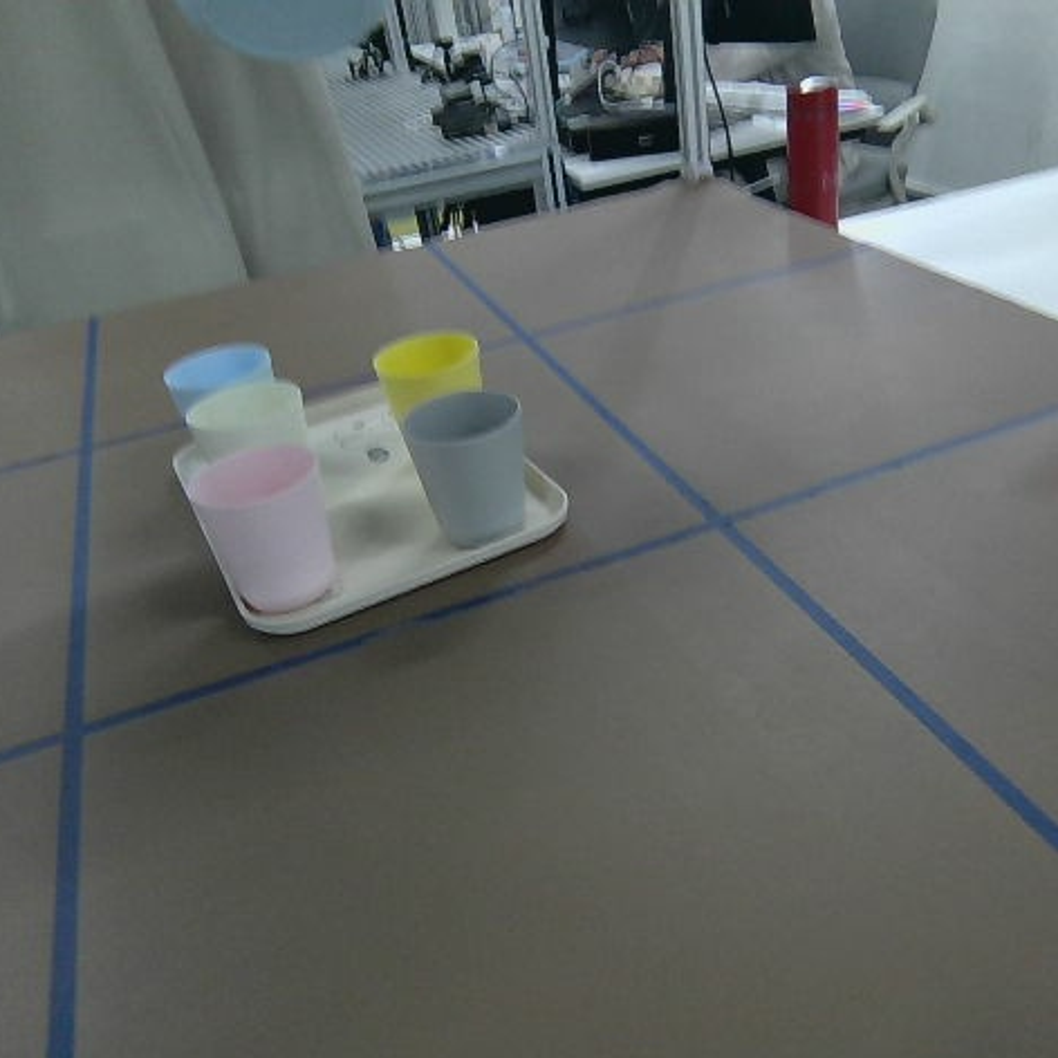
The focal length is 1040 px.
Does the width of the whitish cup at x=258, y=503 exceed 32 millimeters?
yes
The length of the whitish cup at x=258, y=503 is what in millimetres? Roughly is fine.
105 millimeters end to end.
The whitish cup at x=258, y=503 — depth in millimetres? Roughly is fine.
Maybe 595 millimeters.
